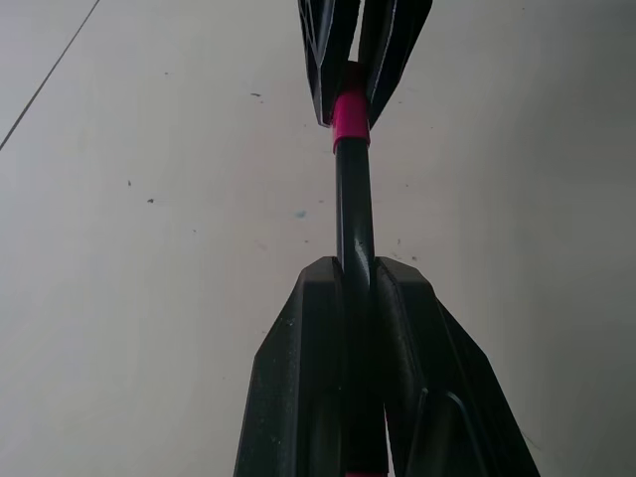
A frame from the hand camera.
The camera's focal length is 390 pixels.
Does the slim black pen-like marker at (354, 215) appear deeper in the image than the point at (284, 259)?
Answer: nope
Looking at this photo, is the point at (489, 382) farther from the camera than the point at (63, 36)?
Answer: nope
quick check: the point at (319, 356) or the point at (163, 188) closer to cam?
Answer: the point at (319, 356)
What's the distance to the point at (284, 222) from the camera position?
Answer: 17.7 cm
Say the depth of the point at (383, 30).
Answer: 10.4 cm
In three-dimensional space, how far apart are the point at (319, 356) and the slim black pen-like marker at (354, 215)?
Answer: 4.2 cm
